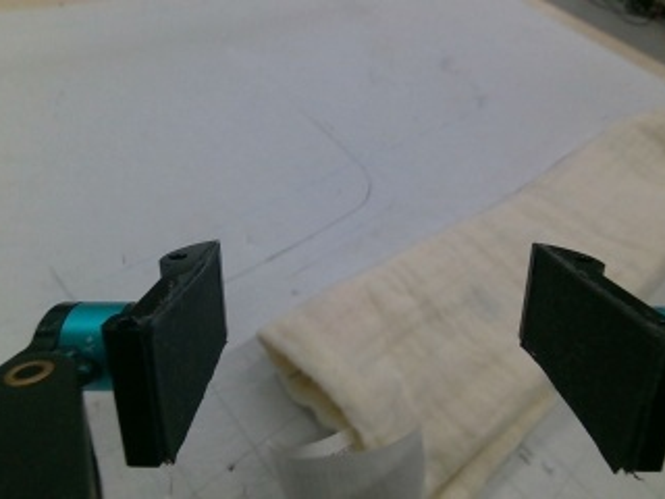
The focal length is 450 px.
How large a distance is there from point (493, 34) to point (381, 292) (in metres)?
0.319

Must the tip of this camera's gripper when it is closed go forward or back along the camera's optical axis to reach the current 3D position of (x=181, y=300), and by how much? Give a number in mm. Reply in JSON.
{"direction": "back", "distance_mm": 35}

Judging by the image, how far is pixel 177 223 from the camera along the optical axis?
0.186 metres

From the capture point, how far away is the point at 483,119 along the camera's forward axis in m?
0.286

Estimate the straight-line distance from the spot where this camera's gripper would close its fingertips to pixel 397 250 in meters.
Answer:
0.089

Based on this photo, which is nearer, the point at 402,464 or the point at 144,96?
the point at 402,464

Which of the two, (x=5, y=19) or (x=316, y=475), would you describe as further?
(x=5, y=19)

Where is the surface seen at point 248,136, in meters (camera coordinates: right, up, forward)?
(-0.043, 0.058, 0.230)

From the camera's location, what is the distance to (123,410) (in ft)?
0.224

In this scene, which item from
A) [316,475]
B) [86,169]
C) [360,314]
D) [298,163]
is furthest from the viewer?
[298,163]

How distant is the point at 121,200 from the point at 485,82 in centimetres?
25.7

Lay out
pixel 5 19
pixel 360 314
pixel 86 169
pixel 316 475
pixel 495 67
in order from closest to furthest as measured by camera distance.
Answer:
pixel 316 475 < pixel 360 314 < pixel 86 169 < pixel 5 19 < pixel 495 67

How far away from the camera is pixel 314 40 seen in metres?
0.309

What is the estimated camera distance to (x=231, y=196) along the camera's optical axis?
0.662 feet

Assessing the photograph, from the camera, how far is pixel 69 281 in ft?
0.526

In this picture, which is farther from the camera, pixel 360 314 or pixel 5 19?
pixel 5 19

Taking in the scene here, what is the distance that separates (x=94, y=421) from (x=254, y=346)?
0.180 feet

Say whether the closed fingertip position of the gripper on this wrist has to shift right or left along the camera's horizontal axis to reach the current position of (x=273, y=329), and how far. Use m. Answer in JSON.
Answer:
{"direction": "left", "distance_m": 0.027}

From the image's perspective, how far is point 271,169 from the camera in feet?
0.715

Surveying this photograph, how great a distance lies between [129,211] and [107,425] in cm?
9.5

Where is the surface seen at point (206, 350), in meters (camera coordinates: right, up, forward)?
(-0.025, -0.020, 0.090)

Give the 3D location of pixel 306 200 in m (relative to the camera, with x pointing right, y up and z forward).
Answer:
(-0.012, 0.023, 0.209)

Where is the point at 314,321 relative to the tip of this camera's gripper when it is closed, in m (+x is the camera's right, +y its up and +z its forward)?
(-0.015, -0.015, 0.028)

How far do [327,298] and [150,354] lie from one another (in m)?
0.088

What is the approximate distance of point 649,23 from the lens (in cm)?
257.9

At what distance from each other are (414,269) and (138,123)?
153 mm

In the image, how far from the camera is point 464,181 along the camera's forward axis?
24.1cm
